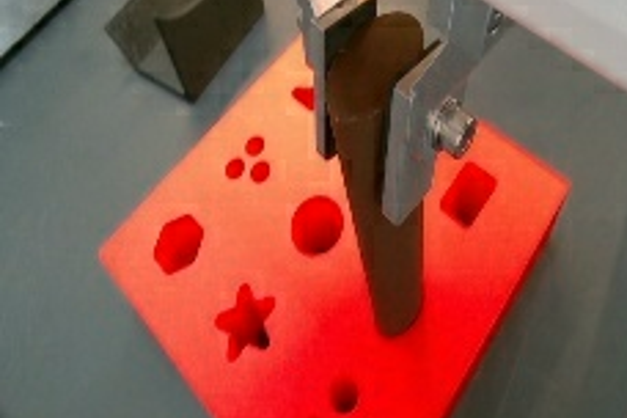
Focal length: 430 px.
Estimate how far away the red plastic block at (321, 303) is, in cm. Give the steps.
Real size ~ 23.2 cm
Endpoints: (147, 204), (462, 384)
Apparent size = sqrt((462 - 147)**2 + (384 - 204)**2) = 363 px
Depth = focal length * real size / apparent size = 430 * 23.2 / 363 = 27.5 cm
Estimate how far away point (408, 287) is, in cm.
21.3
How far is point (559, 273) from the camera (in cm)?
31.0
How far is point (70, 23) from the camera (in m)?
0.495
